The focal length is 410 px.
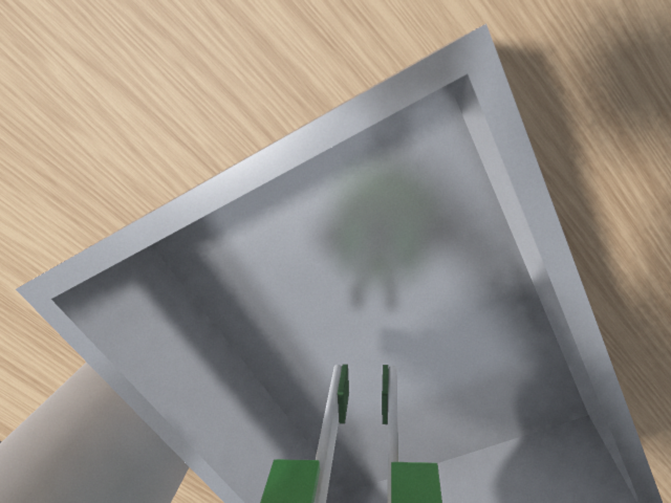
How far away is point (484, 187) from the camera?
0.159 meters

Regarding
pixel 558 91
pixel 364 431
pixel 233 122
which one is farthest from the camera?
pixel 364 431

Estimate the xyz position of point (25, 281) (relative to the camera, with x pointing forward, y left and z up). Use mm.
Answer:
(212, 147, -14)

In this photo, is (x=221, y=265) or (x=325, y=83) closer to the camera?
(x=325, y=83)

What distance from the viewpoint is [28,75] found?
0.170 metres

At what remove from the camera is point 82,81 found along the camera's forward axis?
0.168 meters

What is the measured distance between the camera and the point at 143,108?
169 mm

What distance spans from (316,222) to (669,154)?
14.3cm

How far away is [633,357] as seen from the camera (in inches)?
7.25

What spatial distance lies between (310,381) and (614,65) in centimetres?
19.0

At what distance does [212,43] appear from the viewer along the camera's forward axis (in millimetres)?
155

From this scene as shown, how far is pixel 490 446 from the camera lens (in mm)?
215

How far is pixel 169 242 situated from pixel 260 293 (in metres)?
0.045

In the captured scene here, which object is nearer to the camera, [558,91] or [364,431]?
[558,91]

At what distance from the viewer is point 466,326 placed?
18.6 cm

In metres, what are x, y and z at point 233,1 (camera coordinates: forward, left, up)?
(0.149, 0.036, 0.088)

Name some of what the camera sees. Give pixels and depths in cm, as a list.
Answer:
- bin [366,298]: 18.7 cm
